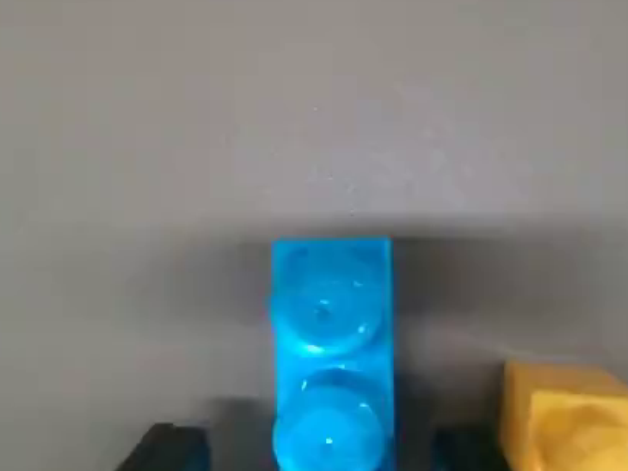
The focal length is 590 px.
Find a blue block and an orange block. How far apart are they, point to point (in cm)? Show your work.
Blue block: at (331, 284), depth ≈ 14.1 cm
Orange block: at (582, 457), depth ≈ 14.0 cm
Gap across the image ≈ 7.3 cm
Depth gap = 14.1 - 14.0 = 0.1 cm
Distance = √(gap across the image² + depth gap²) = √(7.3² + 0.1²) = 7.3 cm
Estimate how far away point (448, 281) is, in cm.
19.1
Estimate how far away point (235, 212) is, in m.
0.194
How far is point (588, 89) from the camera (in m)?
0.187
